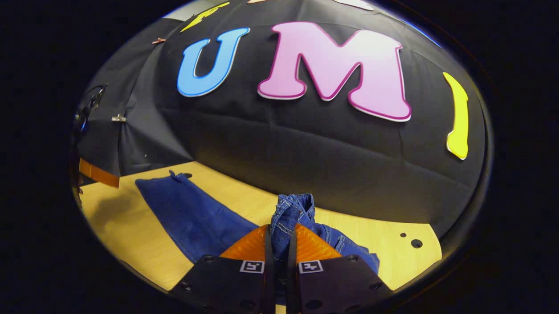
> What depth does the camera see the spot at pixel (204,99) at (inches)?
About 15.5 in
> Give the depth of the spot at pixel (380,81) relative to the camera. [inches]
About 8.2 in
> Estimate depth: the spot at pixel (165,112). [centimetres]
About 53.2 cm
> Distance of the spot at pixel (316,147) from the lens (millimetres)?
About 328 mm
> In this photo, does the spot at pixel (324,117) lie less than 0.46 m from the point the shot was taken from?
Yes
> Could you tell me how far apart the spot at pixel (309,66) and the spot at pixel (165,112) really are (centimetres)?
About 71.4 cm
